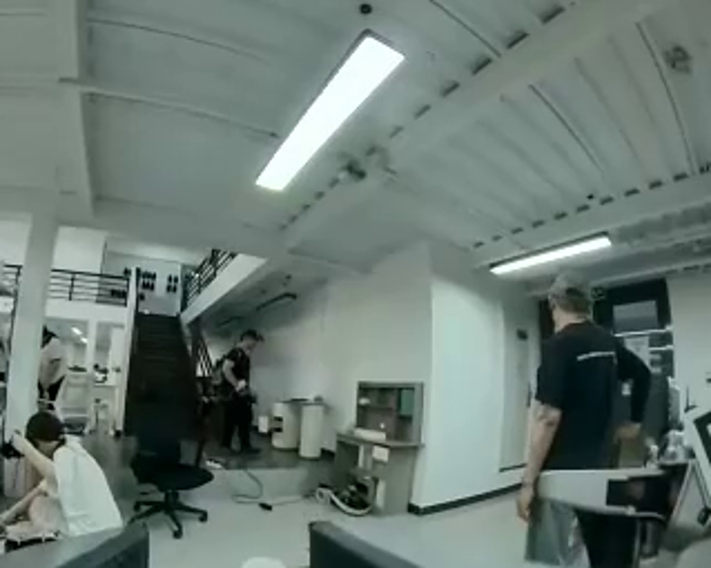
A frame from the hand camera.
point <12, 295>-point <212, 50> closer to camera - Point <212, 50>.
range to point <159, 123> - 6.6 ft.
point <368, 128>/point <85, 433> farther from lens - Point <85, 433>.
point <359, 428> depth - 12.0 ft.
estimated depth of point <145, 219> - 9.5 ft.
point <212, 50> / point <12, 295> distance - 8.5 ft.
